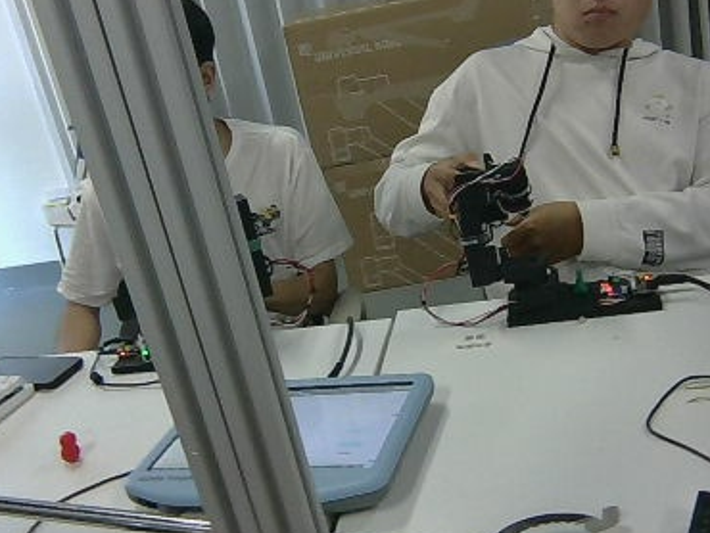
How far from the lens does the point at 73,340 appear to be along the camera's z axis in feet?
5.17

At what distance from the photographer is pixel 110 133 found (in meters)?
0.45

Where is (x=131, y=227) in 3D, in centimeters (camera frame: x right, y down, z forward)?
(-11.5, -2.1, 46.9)

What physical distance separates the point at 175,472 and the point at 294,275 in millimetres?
622

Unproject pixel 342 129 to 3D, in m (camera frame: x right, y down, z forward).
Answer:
(-0.041, -0.456, 2.944)

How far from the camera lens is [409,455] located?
3.071 ft

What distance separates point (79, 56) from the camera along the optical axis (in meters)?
0.44

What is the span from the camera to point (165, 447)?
3.328ft

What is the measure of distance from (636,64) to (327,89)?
5.169 ft

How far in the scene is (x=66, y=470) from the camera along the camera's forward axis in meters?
1.05

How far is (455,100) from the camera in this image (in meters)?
1.55

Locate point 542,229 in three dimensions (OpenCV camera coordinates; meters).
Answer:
(0.273, -0.054, 1.279)

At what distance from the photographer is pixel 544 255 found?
4.166 feet

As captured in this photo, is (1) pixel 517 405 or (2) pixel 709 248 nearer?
(1) pixel 517 405

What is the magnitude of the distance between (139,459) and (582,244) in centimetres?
68.8

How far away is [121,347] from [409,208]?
0.56 m

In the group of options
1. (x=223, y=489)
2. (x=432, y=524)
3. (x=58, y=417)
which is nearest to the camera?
(x=223, y=489)

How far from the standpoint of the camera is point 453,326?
1.18m

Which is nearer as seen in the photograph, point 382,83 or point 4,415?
point 4,415

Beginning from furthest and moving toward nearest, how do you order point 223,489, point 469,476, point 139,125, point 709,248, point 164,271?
point 709,248 → point 469,476 → point 223,489 → point 164,271 → point 139,125

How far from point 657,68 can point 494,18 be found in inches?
55.41

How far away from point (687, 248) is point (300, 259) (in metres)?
0.65

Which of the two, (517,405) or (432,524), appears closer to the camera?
(432,524)
